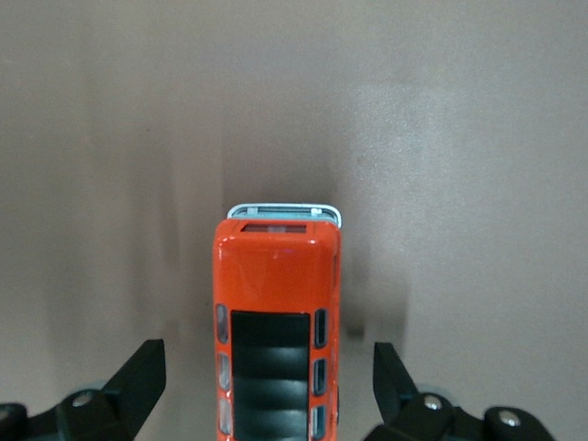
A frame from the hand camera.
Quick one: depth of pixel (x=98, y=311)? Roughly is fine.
18 cm
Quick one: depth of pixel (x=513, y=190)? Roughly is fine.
16 cm
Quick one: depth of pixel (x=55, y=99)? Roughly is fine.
16 cm
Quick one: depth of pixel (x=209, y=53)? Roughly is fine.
16 cm
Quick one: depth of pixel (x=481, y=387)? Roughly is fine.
17 cm
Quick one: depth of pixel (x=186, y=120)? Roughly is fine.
16 cm
